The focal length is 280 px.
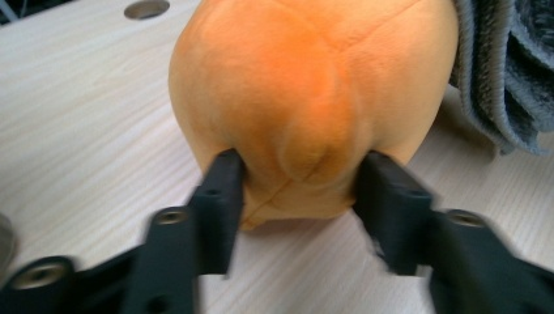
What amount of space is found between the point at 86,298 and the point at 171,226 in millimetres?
22

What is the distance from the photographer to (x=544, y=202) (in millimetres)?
157

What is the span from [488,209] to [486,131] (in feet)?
0.142

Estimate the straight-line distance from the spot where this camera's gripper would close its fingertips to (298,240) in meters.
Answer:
0.052

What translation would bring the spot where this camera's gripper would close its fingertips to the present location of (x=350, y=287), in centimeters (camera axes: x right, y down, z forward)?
(2.5, 5.5, 2.1)

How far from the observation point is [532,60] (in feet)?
0.430

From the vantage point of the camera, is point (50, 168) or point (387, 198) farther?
point (50, 168)

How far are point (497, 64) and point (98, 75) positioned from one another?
27.9cm

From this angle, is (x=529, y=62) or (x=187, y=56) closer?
(x=187, y=56)

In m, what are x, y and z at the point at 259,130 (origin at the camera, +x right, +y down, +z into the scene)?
(-0.005, -0.008, 0.084)

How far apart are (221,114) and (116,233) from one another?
0.366 ft

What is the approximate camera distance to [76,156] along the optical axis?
0.618ft

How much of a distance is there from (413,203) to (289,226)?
0.092 m

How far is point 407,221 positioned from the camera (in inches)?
2.82

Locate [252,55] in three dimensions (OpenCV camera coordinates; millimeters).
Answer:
(-7, -29, 80)

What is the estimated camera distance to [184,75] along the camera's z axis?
95 millimetres

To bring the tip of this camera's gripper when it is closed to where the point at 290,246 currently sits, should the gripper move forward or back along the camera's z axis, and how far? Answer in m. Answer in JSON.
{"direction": "forward", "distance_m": 0.034}

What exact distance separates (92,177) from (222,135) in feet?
0.430

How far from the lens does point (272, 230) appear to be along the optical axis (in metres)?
0.152

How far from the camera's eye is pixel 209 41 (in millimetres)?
86

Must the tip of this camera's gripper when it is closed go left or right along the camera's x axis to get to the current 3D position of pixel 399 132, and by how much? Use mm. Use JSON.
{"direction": "right", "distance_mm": 29}

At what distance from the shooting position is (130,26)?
0.290 m

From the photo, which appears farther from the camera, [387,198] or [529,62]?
[529,62]

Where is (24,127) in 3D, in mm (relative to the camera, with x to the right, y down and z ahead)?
(-185, -21, 207)

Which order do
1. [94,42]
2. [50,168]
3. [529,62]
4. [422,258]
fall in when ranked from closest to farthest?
[422,258], [529,62], [50,168], [94,42]

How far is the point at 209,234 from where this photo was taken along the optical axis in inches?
2.92

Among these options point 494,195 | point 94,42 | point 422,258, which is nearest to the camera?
point 422,258
